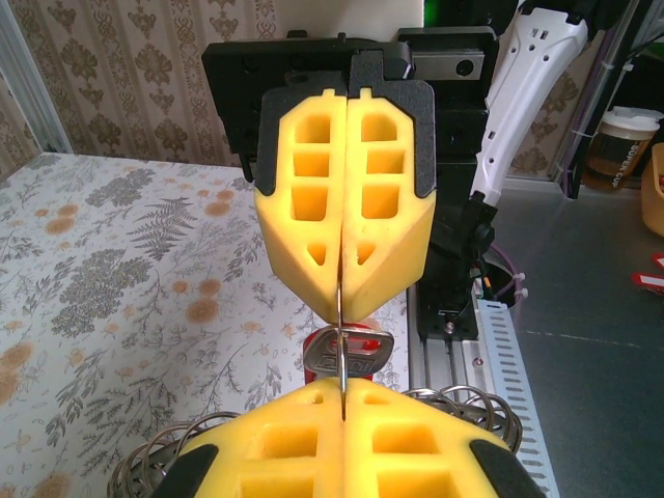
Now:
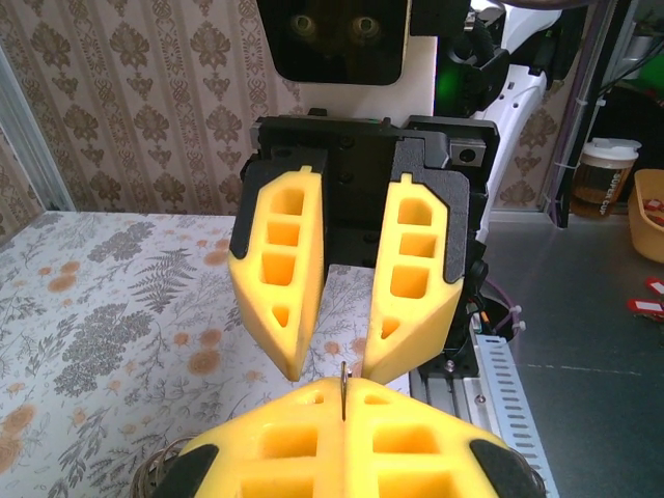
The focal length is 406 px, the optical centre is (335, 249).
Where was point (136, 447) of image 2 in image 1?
[133, 389]
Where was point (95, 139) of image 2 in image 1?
[95, 78]
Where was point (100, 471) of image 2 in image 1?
[97, 410]
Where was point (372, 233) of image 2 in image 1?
moved
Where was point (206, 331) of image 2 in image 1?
[206, 281]
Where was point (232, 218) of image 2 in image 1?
[236, 169]
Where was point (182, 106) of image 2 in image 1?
[186, 47]
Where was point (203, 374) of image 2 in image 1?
[202, 322]
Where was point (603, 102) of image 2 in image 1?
[630, 66]
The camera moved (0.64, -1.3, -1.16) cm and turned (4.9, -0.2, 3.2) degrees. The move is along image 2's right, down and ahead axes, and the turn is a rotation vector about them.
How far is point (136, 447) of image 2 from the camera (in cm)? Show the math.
Match in image 1: (133, 389)
Lens distortion: small
Corrected for the turn = (133, 389) rotated by (-4.9, 0.2, -3.2) degrees = (137, 440)
Parallax in y = 440 - 447 = -7 px, too small to triangulate
Depth by eye ~ 41.9 cm
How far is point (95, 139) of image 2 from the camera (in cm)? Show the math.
Match in image 1: (95, 78)
Lens distortion: small
Corrected for the turn = (95, 78) rotated by (-4.9, 0.2, -3.2) degrees = (96, 131)
Parallax in y = 131 - 139 = -8 px, too small to triangulate
Depth by eye ~ 78.9 cm
